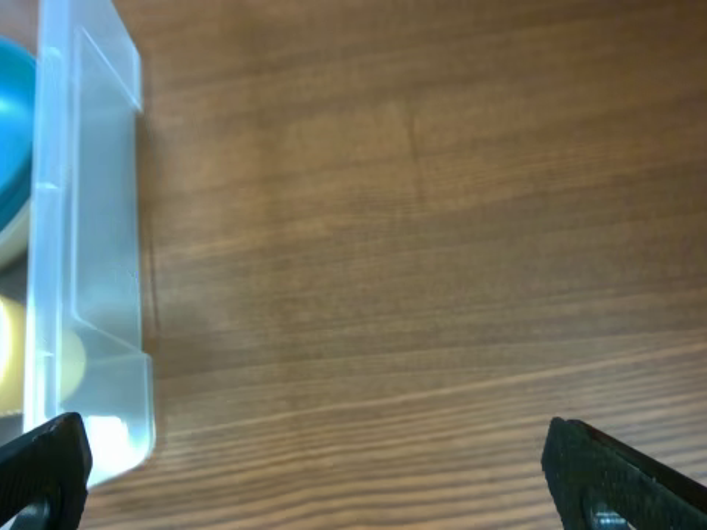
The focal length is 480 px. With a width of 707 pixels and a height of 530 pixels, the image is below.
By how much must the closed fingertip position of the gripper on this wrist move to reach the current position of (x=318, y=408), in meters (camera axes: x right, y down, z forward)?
(-0.017, 0.058, 0.212)

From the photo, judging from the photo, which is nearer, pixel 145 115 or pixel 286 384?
pixel 286 384

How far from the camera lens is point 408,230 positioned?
339mm

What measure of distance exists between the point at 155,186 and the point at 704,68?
0.423m

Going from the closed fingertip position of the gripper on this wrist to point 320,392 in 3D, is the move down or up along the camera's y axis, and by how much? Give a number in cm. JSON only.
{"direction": "down", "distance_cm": 4.8}

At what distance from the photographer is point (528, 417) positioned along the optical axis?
298mm

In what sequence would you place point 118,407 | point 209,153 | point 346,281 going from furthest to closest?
point 209,153 → point 346,281 → point 118,407

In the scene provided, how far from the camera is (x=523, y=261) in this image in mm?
328

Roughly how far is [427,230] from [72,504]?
0.282 meters

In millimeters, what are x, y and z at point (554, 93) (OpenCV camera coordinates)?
(151, -129, 366)

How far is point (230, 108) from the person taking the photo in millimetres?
381

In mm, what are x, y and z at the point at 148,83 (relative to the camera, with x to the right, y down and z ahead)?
(-175, -155, 396)

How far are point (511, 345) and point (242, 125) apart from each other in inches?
10.13

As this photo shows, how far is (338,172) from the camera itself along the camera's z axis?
1.169ft

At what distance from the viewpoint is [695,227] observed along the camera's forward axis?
0.328m

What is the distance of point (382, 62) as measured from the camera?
38.4 centimetres

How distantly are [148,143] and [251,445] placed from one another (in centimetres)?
24.8

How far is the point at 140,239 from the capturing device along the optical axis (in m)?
0.352

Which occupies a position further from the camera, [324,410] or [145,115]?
[145,115]

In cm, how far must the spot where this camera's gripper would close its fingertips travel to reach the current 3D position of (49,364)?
15.9

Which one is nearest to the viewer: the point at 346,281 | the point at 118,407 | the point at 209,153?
the point at 118,407

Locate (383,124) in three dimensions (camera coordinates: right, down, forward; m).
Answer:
(0.023, -0.108, 0.367)

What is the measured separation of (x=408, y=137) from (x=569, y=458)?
302mm

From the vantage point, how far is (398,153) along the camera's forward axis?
1.176 ft

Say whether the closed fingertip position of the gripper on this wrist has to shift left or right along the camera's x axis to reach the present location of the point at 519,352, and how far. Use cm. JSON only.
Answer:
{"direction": "right", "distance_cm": 11.0}

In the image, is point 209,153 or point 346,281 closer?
point 346,281

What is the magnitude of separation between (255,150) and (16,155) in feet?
0.594
